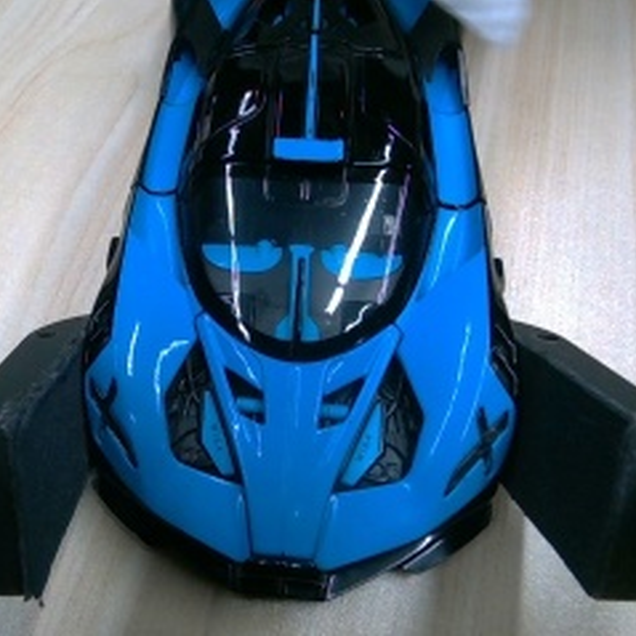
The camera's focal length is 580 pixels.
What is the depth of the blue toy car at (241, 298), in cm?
8.4
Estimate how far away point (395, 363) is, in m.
0.083
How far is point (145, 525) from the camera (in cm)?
9.0
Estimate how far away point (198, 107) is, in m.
0.097
